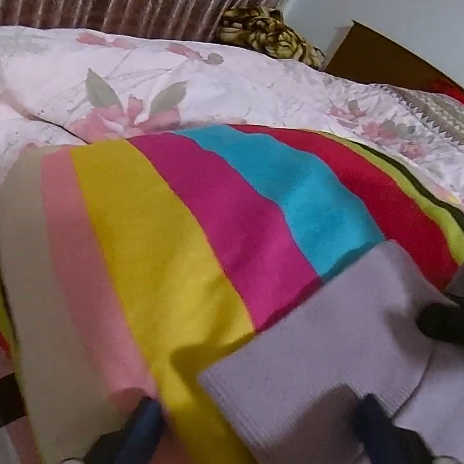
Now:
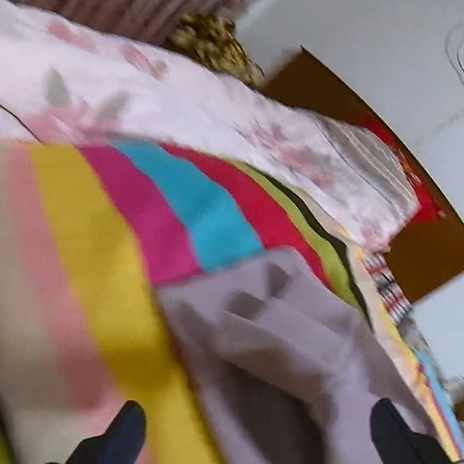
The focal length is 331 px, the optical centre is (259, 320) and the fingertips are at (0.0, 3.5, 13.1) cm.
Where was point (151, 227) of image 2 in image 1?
[225, 208]
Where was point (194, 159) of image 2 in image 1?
[273, 133]
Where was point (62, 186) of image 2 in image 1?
[106, 178]
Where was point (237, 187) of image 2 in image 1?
[329, 153]
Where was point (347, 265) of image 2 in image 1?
out of view
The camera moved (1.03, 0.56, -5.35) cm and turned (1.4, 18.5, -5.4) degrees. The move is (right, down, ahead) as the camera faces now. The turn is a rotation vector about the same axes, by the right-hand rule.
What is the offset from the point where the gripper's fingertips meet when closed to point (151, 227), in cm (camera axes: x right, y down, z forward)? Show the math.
In image 1: (225, 208)
Lens distortion: too large to triangulate
Depth ≈ 19.7 cm
Right of the camera ≈ -7.0 cm
Down from the camera ≈ -6.0 cm
From the fingertips = (right, down, depth) - fingertips = (-7.0, -6.0, 19.7) - (0.0, 3.5, 13.1) = (-7.0, -9.5, 6.6) cm
Between the fingers? no
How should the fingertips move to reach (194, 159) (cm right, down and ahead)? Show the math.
In image 1: (273, 133)
Lens distortion: too large to triangulate
Depth ≈ 29.9 cm
Right of the camera ≈ -6.6 cm
Down from the camera ≈ -16.2 cm
From the fingertips = (right, down, depth) - fingertips = (-6.6, -16.2, 29.9) - (0.0, 3.5, 13.1) = (-6.6, -19.7, 16.8) cm
Between the fingers? no
